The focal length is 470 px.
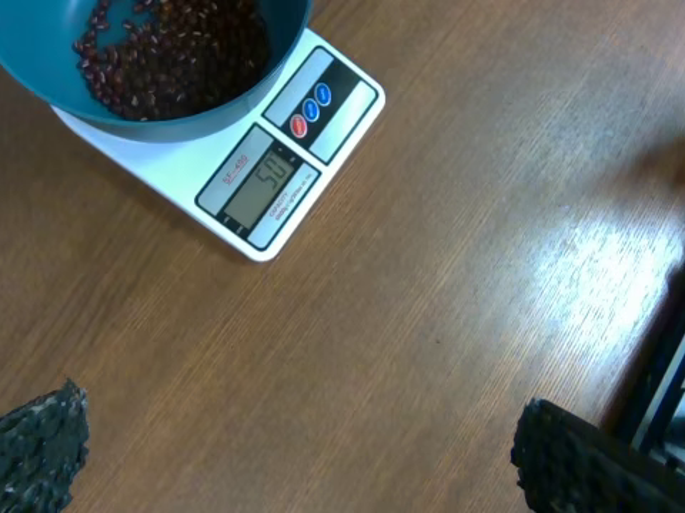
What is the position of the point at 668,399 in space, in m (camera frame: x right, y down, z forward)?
(0.218, 0.096, 0.324)

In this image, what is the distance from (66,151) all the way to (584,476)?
0.34 m

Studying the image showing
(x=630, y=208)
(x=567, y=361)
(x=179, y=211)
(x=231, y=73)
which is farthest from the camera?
(x=630, y=208)

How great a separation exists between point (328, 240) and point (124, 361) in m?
0.15

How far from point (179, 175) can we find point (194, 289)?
0.07m

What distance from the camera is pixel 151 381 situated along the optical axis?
0.28 m

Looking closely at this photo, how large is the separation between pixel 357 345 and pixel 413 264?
2.71 inches

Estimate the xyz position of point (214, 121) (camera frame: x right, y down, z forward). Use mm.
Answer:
(-65, -69, 232)

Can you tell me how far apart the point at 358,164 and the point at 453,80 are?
103mm

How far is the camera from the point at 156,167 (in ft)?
0.94

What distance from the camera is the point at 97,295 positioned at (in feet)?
0.95

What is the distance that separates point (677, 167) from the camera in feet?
1.24

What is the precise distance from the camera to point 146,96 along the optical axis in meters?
0.27

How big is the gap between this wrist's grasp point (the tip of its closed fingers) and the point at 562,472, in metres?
0.05

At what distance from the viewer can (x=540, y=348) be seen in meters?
0.33

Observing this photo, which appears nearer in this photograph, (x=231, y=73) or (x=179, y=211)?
(x=231, y=73)

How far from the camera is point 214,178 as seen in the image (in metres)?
0.29

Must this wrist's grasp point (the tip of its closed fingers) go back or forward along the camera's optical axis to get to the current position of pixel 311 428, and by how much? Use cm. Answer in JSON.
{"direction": "forward", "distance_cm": 20.3}

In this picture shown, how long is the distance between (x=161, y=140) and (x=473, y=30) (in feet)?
0.86

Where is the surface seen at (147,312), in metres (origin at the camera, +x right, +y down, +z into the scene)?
(-0.127, 0.037, 0.292)

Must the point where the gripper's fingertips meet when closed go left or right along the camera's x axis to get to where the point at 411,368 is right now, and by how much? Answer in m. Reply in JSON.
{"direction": "right", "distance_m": 0.054}

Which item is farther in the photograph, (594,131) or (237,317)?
(594,131)

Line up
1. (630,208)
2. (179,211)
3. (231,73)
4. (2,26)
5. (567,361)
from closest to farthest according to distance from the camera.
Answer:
(2,26) → (231,73) → (179,211) → (567,361) → (630,208)

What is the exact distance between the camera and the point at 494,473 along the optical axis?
12.29 inches

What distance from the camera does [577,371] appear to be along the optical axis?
33.5 centimetres

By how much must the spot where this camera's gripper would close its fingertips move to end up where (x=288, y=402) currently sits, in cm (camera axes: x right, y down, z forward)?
(-2.7, 6.1, 20.3)
